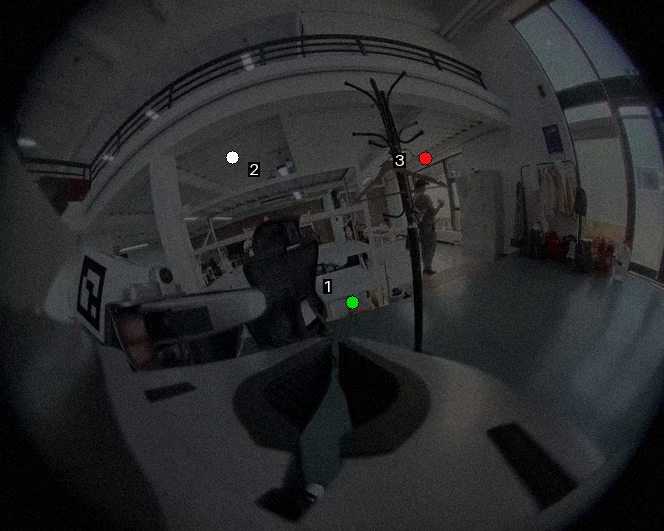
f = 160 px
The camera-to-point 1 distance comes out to 2.00m.
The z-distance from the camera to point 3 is 3.71m.
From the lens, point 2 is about 2.17m away.
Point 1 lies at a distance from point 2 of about 3.13m.
